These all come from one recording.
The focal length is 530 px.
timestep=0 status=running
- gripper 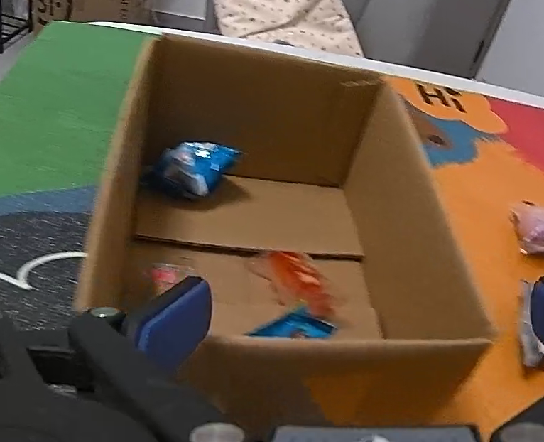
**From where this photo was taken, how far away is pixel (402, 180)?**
Pixel (402, 180) appears at a camera distance of 0.295 meters.

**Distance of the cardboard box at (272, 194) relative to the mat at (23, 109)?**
A straight line from the mat at (23, 109) to the cardboard box at (272, 194) would be 0.219 meters long.

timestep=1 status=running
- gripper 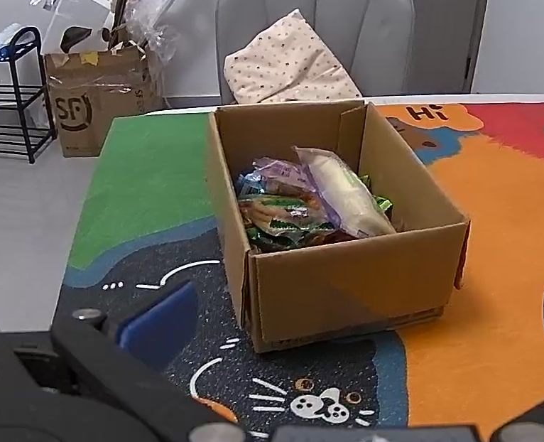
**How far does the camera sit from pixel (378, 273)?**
Pixel (378, 273) appears at a camera distance of 0.348 meters.

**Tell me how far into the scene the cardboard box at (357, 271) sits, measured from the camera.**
The camera depth at the cardboard box at (357, 271) is 0.343 meters.

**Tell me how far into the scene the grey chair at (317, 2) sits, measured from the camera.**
The camera's distance to the grey chair at (317, 2) comes out to 1.220 meters.

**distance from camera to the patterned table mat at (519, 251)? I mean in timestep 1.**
The distance between the lens and the patterned table mat at (519, 251) is 0.470 meters.

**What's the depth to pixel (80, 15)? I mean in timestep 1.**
The camera's distance to pixel (80, 15) comes out to 1.721 meters.

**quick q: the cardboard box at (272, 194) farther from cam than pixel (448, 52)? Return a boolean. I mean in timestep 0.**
False

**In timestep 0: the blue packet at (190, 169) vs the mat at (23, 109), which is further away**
Of the blue packet at (190, 169) and the mat at (23, 109), the one with the larger depth is the mat.

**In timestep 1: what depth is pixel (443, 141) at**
The distance between the lens and pixel (443, 141) is 0.646 meters.

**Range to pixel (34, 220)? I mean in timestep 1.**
Pixel (34, 220) is at a depth of 1.727 meters.

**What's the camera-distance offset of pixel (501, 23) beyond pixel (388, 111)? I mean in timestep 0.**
Relative to pixel (388, 111), pixel (501, 23) is further back by 1.623 meters.

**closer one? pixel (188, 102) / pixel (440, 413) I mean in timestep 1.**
Pixel (188, 102) and pixel (440, 413) differ in depth, and the closer of them is pixel (440, 413).

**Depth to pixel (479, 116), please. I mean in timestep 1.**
The photo places pixel (479, 116) at a depth of 0.711 meters.

